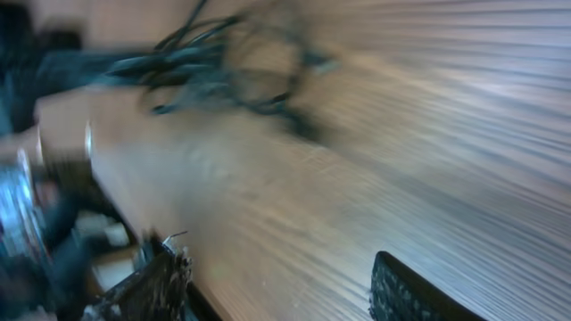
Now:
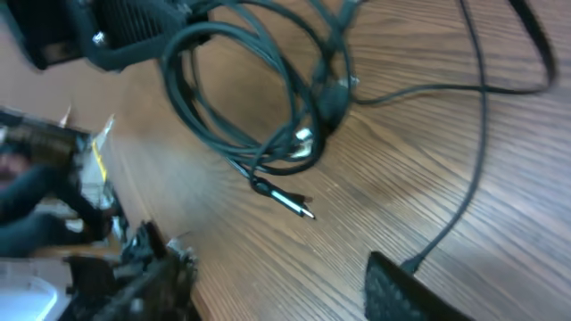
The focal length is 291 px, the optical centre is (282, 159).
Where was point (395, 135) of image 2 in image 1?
[381, 58]
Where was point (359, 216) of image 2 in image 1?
[358, 184]
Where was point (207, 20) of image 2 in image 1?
moved
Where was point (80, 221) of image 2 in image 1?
[120, 225]
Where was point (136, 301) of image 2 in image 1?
on the gripper
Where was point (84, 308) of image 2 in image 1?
out of view
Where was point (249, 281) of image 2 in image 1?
[257, 280]
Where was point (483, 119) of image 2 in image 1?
out of view
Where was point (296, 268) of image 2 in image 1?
[302, 260]
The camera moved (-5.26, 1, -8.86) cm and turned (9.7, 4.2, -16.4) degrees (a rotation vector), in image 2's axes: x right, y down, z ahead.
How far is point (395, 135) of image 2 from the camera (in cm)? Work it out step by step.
In image 1: (381, 58)
Lens distortion: small
With the camera's turn undone = (381, 58) rotated by (-9.7, -4.2, 16.4) degrees = (371, 138)
Disparity in x = 371 - 395 = -24 px
Pixels from centre = 371 - 282 = 89 px
Depth = (focal length * move right - pixels from centre * move ahead) / disparity = (291 * (-5.26) - 89 * (-8.86)) / (-24) = (-1530.66 - (-788.54)) / (-24) = -742.12 / (-24) = 30.9 cm
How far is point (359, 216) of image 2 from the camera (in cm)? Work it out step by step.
In image 1: (358, 184)
Lens distortion: small
With the camera's turn undone = (358, 184) rotated by (-9.7, -4.2, 16.4) degrees = (321, 252)
Disparity in x = 321 - 359 = -38 px
Pixels from centre = 321 - 282 = 39 px
Depth = (focal length * move right - pixels from centre * move ahead) / disparity = (291 * (-5.26) - 39 * (-8.86)) / (-38) = (-1530.66 - (-345.54)) / (-38) = -1185.12 / (-38) = 31.2 cm
